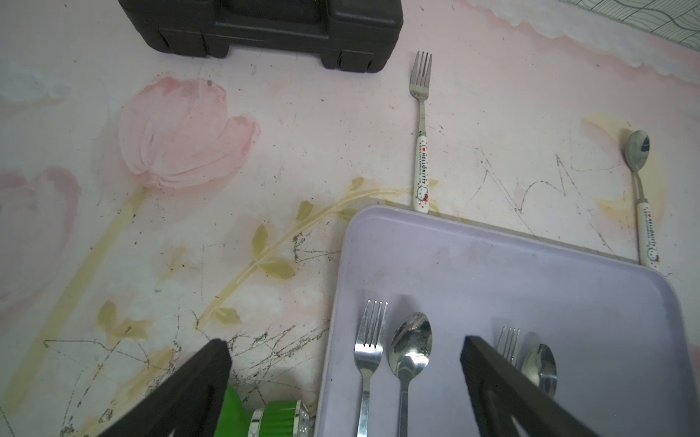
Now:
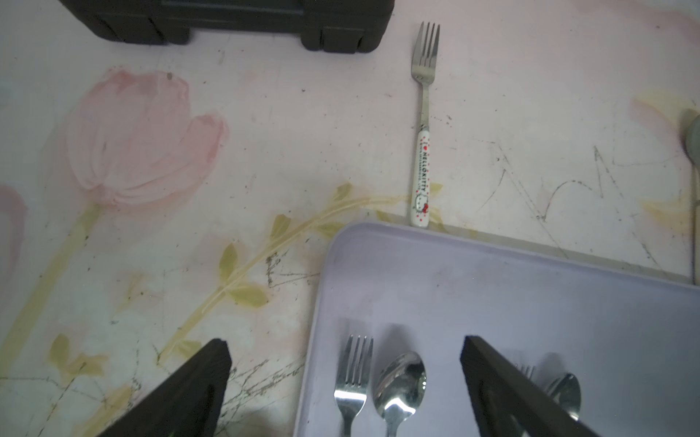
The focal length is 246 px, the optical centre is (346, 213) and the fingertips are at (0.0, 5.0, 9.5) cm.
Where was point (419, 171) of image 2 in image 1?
[419, 168]
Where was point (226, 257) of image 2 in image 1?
[258, 235]
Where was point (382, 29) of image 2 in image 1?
[388, 54]
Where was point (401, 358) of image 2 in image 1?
[412, 319]
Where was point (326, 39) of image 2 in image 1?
[343, 60]
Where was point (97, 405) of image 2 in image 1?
[141, 366]
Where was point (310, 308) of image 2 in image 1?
[331, 280]
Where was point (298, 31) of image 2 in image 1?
[320, 52]
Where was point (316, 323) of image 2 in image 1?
[337, 294]
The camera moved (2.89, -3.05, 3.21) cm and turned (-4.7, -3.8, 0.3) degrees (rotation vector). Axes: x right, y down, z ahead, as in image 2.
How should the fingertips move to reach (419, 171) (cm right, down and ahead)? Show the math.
Same point in image 1: (419, 168)
Lens distortion: small
Without the rotation = (419, 168) rotated by (4.7, 3.8, -0.3) degrees = (438, 145)
Parallax in y = 145 − 171 = -26 px
Pixels from centre = 145 − 213 = -68 px
Depth = (focal length × move down − pixels from centre × move ahead) / parallax = (246 × (-3.05) − (-68) × 3.21) / (-26) = (-750.3 − (-218.28)) / (-26) = -532.02 / (-26) = 20.5 cm
Right of the camera ≈ 6.1 cm
Down from the camera ≈ -3.3 cm
From the fingertips = (right, down, depth) − fingertips = (6.1, -3.3, 20.5) − (0.0, 5.0, 9.5) = (6.1, -8.3, 11.0) cm
Would closing now pinch that exact spot? no
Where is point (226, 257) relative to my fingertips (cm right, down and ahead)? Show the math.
Same point in image 1: (258, 235)
Lens distortion: small
Without the rotation = (258, 235) rotated by (4.7, 3.8, -0.3) degrees = (276, 215)
Parallax in x = 276 − 226 = 50 px
Pixels from centre = 276 − 346 = -70 px
Depth = (focal length × move right − pixels from centre × move ahead) / parallax = (246 × 2.89 − (-70) × 3.21) / 50 = (710.94 − (-224.7)) / 50 = 935.64 / 50 = 18.7 cm
Right of the camera ≈ -9.1 cm
Down from the camera ≈ 3.1 cm
From the fingertips = (right, down, depth) − fingertips = (-9.1, 3.1, 18.7) − (0.0, 5.0, 9.5) = (-9.1, -1.9, 9.2) cm
Would closing now pinch that exact spot? no
